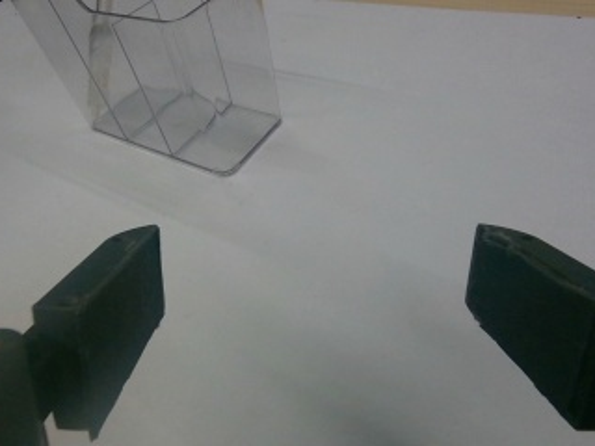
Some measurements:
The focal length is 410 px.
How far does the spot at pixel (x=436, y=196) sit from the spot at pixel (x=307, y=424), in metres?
My estimate is 0.119 metres.
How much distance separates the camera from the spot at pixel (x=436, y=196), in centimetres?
Approximately 19.7 centimetres.
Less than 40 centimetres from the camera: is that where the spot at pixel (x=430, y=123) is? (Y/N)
Y.
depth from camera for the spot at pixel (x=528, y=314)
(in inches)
About 3.1 inches.
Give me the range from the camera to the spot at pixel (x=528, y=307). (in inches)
Around 3.1 inches.
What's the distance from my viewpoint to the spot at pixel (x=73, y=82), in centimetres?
The depth is 23.3 centimetres.
